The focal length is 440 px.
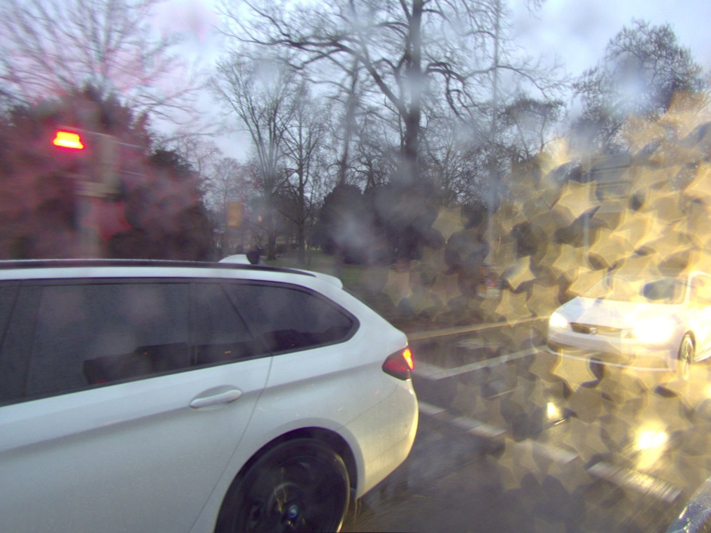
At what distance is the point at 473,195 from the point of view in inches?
1412

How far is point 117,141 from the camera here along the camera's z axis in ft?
19.9

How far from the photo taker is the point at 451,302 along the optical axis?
35.8 feet

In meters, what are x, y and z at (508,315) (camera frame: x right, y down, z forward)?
(3.81, 1.17, 10.89)

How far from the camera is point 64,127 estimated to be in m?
5.72

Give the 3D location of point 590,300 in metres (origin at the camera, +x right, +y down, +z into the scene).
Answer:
(3.55, 0.50, 6.56)

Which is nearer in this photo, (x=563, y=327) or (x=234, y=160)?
(x=563, y=327)

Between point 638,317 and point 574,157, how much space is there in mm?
15738

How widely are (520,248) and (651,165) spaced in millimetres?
10020

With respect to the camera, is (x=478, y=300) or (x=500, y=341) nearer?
(x=478, y=300)

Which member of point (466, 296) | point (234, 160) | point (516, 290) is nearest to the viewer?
point (234, 160)

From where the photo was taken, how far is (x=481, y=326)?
988 centimetres

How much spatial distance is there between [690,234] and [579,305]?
3111cm

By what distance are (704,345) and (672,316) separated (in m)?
1.01

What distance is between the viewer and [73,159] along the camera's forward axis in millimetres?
5729

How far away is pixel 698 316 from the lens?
5899 millimetres

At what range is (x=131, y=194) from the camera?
21075mm

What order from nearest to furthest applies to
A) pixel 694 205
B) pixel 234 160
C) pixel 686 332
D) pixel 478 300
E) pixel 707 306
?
pixel 686 332
pixel 707 306
pixel 478 300
pixel 234 160
pixel 694 205

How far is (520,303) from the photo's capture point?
11.8 m

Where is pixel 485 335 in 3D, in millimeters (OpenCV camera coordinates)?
(3060, 1556, 10326)

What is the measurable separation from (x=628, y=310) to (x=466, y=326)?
3896 millimetres

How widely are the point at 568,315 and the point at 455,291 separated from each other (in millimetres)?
6585

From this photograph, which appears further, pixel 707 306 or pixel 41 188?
pixel 41 188
